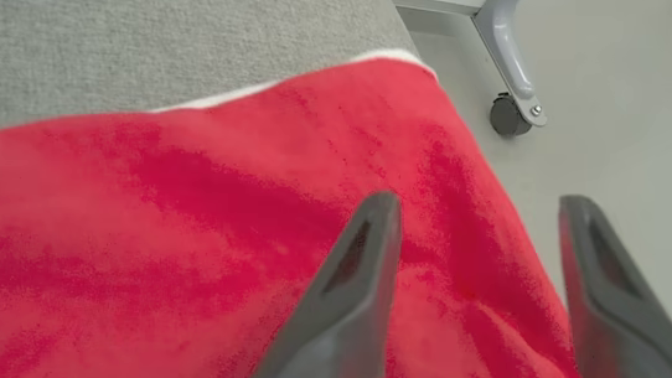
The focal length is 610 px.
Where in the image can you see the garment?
(34, 312)

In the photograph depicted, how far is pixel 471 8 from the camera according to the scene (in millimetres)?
818

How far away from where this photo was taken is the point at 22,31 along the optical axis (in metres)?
0.188

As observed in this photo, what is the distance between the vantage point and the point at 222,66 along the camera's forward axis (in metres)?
0.213

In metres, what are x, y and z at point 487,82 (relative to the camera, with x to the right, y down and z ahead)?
(0.237, -0.168, 0.936)

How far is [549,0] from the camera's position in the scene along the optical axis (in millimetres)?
1223

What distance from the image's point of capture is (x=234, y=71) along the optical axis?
0.214 meters

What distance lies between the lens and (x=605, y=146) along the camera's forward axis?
101.9 centimetres

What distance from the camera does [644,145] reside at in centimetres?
106.6

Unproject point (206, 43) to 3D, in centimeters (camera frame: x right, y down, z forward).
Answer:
(-4.3, -4.9, 21.7)

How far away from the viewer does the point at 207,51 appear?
214 millimetres
